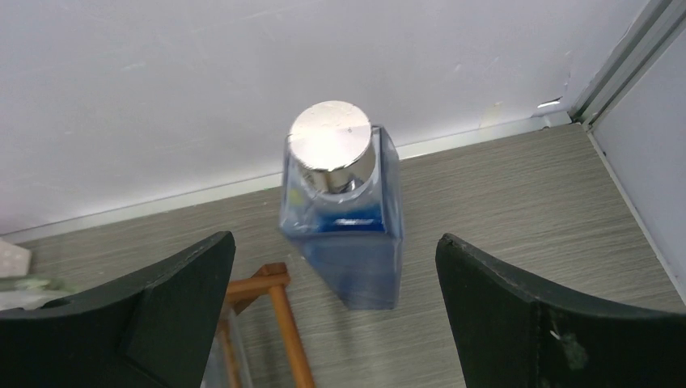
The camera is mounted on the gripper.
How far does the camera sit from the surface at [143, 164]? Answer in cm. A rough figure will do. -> 44 cm
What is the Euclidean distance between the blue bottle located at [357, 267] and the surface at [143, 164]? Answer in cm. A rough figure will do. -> 35 cm
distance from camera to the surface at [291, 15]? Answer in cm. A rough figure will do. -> 30 cm
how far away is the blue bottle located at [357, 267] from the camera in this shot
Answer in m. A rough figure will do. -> 0.22 m
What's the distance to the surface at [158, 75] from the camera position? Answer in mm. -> 326 mm
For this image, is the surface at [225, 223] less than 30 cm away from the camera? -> no
